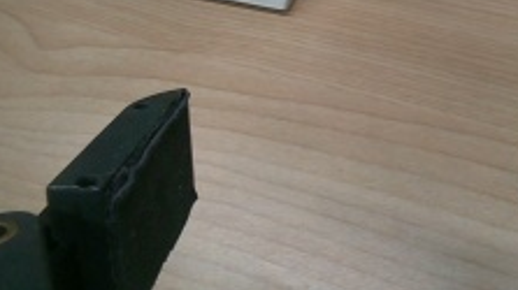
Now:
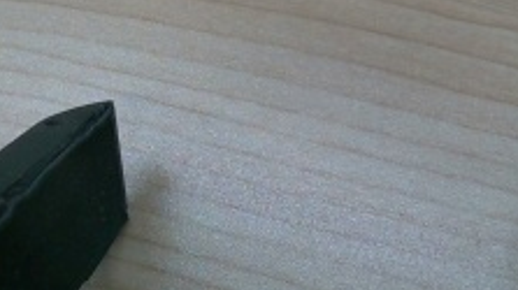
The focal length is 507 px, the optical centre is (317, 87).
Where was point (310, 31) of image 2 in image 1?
[431, 161]
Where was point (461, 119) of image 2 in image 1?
out of view
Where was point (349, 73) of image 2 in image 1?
[464, 197]
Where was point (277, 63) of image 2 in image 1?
[406, 187]
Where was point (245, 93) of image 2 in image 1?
[382, 210]
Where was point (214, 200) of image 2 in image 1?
out of view
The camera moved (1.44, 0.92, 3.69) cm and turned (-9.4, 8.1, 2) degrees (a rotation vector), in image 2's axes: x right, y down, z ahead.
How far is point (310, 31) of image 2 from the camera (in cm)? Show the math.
Same point in image 1: (431, 161)
Lens distortion: small
With the camera's turn undone = (431, 161) rotated by (9.4, -8.1, -2) degrees = (358, 74)
Disparity in x = 358 - 310 = 48 px
Pixels from centre = 358 - 317 = 41 px
Depth = (focal length * move right - pixels from centre * move ahead) / disparity = (507 * 1.44 - 41 * 3.69) / 48 = (730.08 - 151.29) / 48 = 578.79 / 48 = 12.1 cm
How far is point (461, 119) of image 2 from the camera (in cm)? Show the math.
Same point in image 1: out of view, so can't triangulate
Depth: about 10.8 cm
